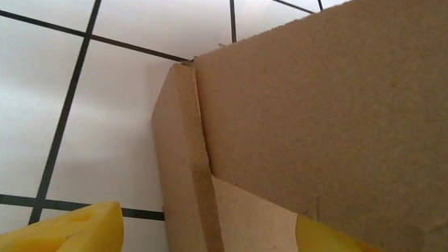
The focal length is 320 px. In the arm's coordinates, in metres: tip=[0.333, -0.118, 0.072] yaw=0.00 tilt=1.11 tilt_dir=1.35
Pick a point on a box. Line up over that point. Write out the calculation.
Box: at (363, 112)
Where the gripper would land: (172, 240)
Error right in the picture ≈ 0.007 m
Error up in the picture ≈ 0.006 m
Picture right, in the arm's axes = (cos(yaw), sin(yaw)) = (cos(0.00), sin(0.00)) = (1.000, 0.000)
Picture up, in the arm's axes = (-sin(yaw), cos(yaw)) = (0.000, 1.000)
Move = error right × picture right + error up × picture up = 0.007 × (1.000, 0.000) + 0.006 × (0.000, 1.000) = (0.007, 0.006) m
New position = tip + move = (0.333, -0.118) + (0.007, 0.006) = (0.340, -0.112) m
Length of the move = √(0.007² + 0.006²) = 0.009 m
Lined up before moving (within 0.02 m)? 0.009 < 0.02, so yes
